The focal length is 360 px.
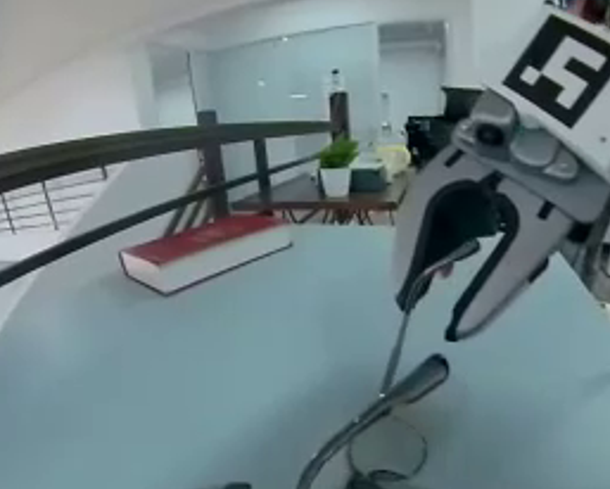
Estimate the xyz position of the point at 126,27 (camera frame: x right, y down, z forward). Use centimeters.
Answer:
(-201.4, -258.2, 372.9)

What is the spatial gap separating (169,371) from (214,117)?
12.605 feet

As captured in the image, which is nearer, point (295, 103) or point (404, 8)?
point (404, 8)

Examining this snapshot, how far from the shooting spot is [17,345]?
0.416m

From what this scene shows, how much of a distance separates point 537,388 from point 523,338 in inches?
3.26

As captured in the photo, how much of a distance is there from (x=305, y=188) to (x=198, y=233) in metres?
0.918

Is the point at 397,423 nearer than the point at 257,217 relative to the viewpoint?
Yes

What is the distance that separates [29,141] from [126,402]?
240.64 inches

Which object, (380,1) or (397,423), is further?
(380,1)

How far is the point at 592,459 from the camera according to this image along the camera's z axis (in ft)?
0.603

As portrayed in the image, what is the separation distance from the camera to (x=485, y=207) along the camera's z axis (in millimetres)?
235

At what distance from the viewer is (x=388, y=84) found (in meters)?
5.015

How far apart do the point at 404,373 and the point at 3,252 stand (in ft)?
20.945

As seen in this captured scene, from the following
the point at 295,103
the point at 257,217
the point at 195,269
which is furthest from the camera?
the point at 295,103

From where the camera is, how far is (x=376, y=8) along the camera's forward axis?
4218mm

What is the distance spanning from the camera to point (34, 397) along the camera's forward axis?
304 mm

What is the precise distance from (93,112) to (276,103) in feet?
8.472

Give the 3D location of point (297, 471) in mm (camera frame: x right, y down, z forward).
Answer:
(-5, 155, 213)

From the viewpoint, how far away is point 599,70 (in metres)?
0.150

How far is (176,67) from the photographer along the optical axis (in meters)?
5.271

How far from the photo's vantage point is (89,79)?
13.571 ft

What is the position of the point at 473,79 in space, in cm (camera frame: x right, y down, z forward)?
(197.3, -202.8, 399.6)

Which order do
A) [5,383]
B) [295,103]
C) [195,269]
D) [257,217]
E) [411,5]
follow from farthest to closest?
[295,103] → [411,5] → [257,217] → [195,269] → [5,383]
